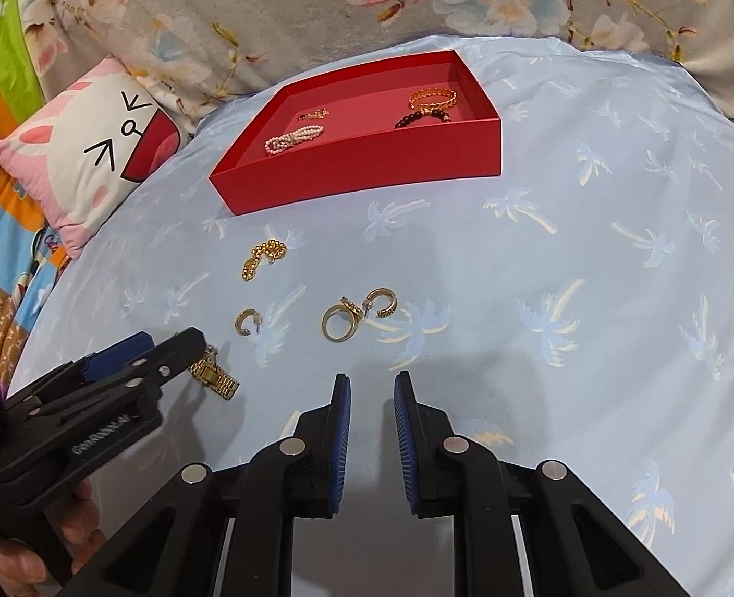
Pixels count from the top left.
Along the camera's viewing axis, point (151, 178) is 18.5 inches out.
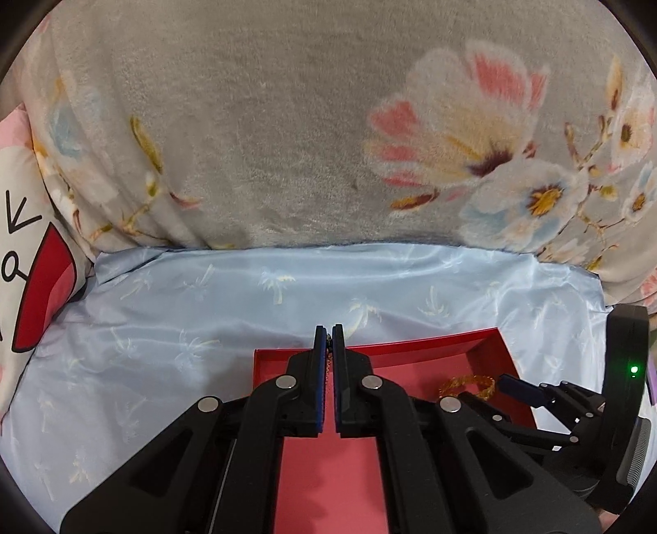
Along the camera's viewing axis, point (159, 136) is 7.0 inches out.
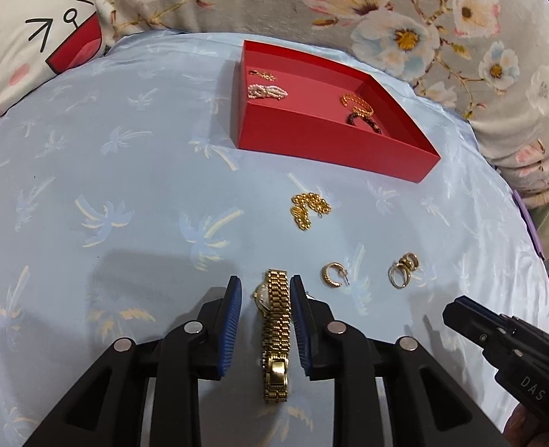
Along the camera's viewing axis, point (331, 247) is 6.9 inches out.
